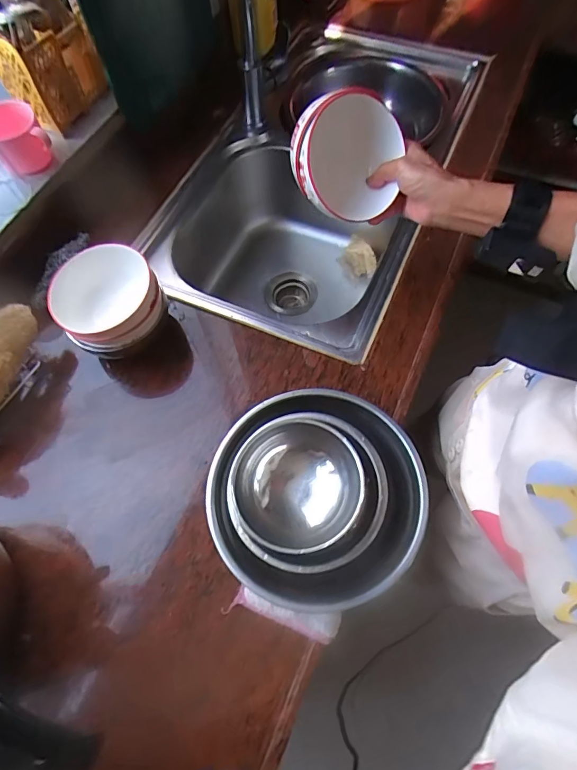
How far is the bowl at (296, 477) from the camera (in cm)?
39.9
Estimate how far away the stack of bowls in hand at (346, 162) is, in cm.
47.7
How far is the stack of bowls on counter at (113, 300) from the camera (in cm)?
57.0
